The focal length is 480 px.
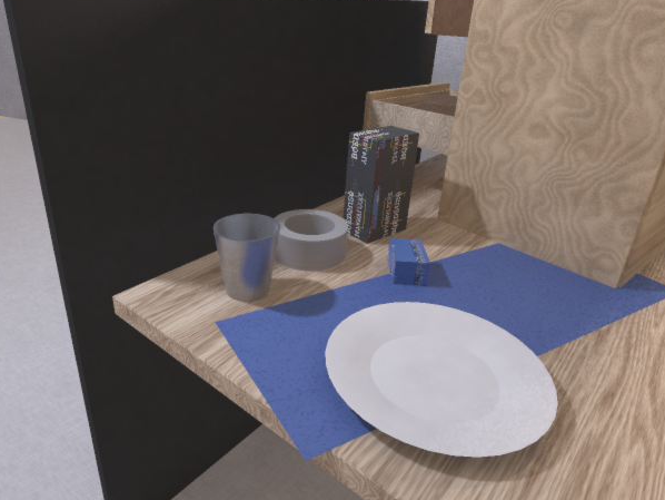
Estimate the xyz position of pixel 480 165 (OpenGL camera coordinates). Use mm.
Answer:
(238, 137, -799)

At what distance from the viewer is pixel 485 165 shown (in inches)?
31.24

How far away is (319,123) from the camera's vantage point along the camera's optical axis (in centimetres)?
101.9

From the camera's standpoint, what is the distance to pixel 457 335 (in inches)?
22.46

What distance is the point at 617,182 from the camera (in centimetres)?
66.7

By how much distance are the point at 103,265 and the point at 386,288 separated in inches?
16.52

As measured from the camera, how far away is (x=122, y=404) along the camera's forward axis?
0.829 m

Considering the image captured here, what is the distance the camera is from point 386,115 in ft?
3.069

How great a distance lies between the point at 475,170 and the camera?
80.9cm

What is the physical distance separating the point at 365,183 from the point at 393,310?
23.5cm

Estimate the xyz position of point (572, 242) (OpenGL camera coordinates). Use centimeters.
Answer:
(34.4, 1.2, -73.3)

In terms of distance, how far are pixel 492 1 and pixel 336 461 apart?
2.142ft

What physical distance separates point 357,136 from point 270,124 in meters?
0.236

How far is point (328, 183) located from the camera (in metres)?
1.119

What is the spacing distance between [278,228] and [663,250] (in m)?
0.637

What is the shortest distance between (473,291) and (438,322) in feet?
0.379

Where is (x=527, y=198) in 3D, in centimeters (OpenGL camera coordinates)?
(29.4, 7.9, -76.0)

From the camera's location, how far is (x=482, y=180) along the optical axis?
806mm
